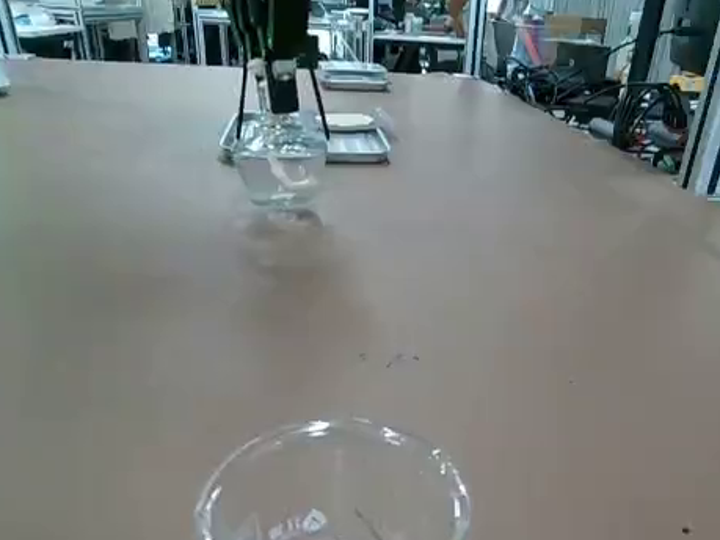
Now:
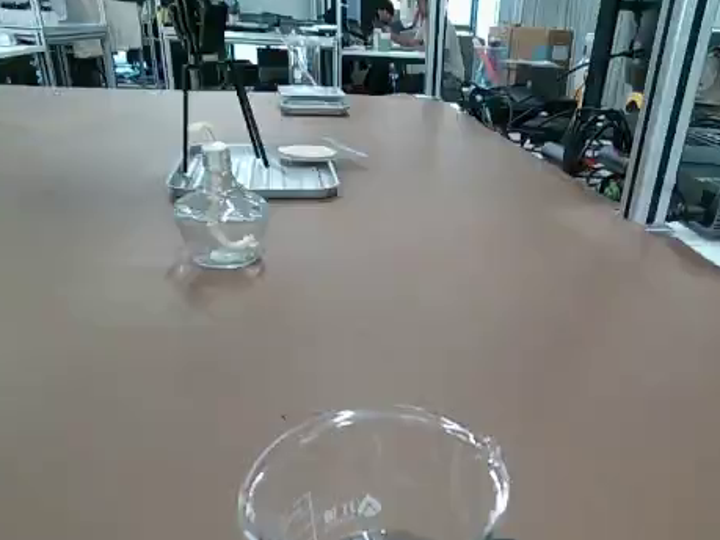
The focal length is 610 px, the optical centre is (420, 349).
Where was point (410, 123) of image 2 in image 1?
[450, 99]
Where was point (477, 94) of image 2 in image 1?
[519, 73]
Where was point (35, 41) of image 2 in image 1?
[73, 21]
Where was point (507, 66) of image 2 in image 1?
[550, 44]
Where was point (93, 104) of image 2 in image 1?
[140, 76]
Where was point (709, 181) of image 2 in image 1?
out of view
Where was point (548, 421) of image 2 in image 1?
[632, 373]
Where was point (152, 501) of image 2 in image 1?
[237, 432]
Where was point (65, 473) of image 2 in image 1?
[145, 403]
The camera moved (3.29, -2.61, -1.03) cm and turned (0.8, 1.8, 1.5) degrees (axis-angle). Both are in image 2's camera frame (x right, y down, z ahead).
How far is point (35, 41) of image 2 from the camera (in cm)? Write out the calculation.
In image 1: (73, 21)
Lens distortion: small
Corrected for the turn = (73, 21) rotated by (-0.8, -1.8, -1.5) degrees = (41, 35)
Parallax in x = 41 - 35 = 6 px, too small to triangulate
Depth by eye ≈ 291.2 cm
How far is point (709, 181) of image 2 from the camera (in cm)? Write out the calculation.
In image 1: out of view, so can't triangulate
Depth by eye ≈ 69.9 cm
